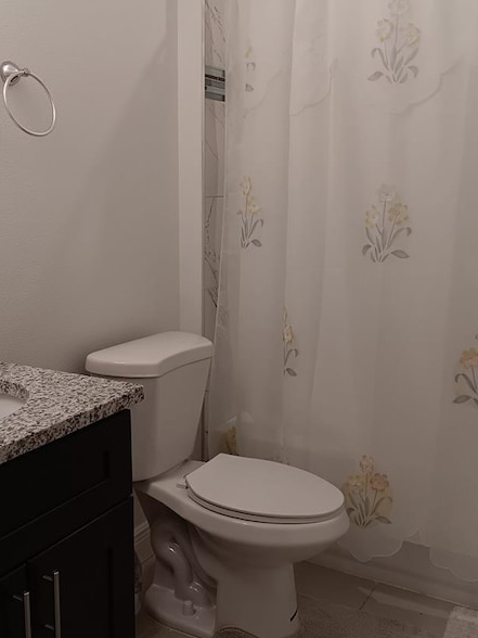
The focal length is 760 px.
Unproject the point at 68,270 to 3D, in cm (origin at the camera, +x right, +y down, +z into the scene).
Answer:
(-46, -13, 204)

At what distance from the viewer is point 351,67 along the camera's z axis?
82.3 inches

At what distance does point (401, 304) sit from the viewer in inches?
83.2

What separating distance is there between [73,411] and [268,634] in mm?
1107

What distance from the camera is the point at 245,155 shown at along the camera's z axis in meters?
2.34

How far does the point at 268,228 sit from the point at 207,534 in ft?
3.03

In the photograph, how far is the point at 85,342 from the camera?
2.12 meters

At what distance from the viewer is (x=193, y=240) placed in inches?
98.2

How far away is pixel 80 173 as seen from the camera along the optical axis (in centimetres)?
206

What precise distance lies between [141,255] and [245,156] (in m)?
0.44

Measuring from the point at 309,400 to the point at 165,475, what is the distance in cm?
50

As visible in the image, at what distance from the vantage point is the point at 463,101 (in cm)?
195

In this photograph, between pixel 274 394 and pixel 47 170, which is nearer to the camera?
pixel 47 170

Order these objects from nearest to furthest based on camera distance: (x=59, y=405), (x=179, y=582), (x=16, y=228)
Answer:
(x=59, y=405), (x=16, y=228), (x=179, y=582)

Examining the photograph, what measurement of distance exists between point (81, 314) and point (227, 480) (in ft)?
2.00

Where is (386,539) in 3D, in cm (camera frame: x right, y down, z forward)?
(44, 66, 225)

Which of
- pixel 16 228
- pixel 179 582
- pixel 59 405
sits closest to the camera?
pixel 59 405

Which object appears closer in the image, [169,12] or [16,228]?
[16,228]

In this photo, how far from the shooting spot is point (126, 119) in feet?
7.24

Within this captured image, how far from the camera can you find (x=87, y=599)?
4.65 feet

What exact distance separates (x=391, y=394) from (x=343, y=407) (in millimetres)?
159

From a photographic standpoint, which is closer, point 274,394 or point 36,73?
point 36,73

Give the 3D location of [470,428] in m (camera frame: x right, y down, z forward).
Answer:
(0.64, 0.30, 2.08)
